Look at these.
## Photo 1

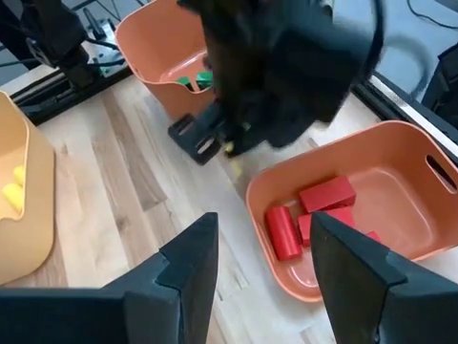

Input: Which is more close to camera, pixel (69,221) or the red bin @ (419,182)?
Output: The red bin @ (419,182) is closer to the camera.
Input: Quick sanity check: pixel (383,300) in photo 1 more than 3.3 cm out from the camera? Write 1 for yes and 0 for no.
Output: 1
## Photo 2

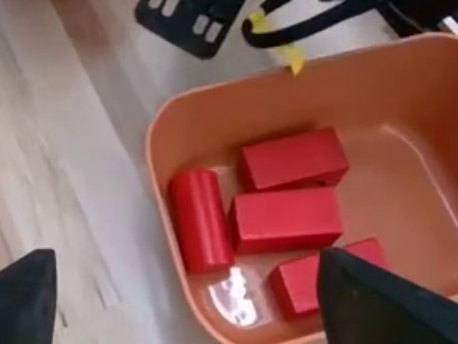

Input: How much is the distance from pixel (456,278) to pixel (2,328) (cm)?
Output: My estimate is 32.1 cm.
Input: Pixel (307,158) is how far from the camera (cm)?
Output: Close to 33.7 cm.
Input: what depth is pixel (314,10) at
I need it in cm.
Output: Looks like 42.5 cm.
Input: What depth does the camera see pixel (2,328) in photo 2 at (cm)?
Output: That's 6.9 cm.
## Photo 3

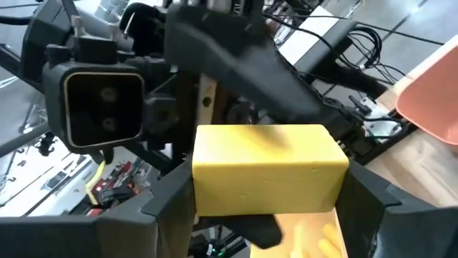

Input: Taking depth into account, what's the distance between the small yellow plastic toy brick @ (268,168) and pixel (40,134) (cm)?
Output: Close to 370.0 cm.
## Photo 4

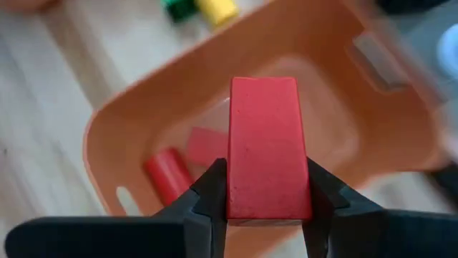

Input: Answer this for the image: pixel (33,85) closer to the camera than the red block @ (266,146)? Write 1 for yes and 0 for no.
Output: 0
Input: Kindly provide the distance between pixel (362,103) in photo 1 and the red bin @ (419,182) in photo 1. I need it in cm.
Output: roughly 15.1 cm
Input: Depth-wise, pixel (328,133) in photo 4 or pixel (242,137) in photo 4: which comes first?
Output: It looks like pixel (242,137) in photo 4 is nearer.
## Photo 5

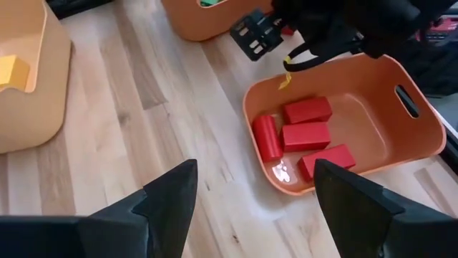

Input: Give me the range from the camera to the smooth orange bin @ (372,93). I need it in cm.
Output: I'd estimate 33.2 cm.
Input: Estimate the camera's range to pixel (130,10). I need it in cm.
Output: About 47.4 cm from the camera.
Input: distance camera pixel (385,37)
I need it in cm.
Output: Somewhere near 20.6 cm.
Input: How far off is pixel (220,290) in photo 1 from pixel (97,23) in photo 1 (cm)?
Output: I get 62.1 cm.
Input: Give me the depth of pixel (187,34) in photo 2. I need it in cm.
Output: Looks like 30.5 cm.
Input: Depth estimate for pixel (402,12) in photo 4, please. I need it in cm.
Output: 23.0 cm, roughly.
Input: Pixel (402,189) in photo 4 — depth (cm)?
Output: Roughly 20.5 cm from the viewpoint.
